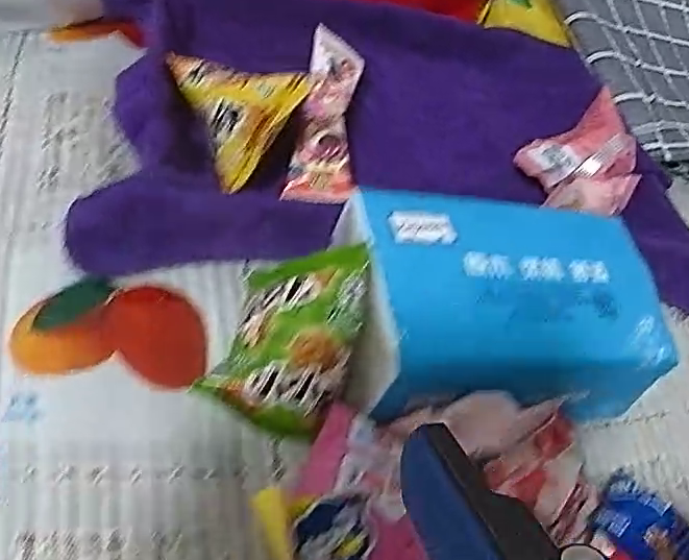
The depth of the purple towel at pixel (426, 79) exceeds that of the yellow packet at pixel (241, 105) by 14.3 centimeters.
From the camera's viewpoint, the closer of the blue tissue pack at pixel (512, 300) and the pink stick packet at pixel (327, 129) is the blue tissue pack.
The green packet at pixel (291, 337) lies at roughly 22.6 centimeters from the camera.
